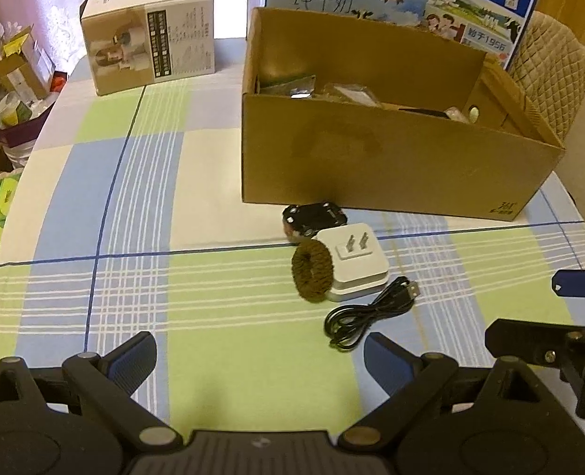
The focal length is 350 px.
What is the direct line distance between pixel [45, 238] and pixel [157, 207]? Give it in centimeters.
Approx. 12.4 centimeters

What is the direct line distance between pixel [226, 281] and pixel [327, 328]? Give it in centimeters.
Approx. 9.3 centimeters

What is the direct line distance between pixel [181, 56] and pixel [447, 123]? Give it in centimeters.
Approx. 36.5 centimeters

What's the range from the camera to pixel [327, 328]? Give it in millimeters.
Approx. 265 millimeters

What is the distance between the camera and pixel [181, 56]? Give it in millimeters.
Approx. 426 millimeters

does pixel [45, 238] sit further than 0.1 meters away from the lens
Yes

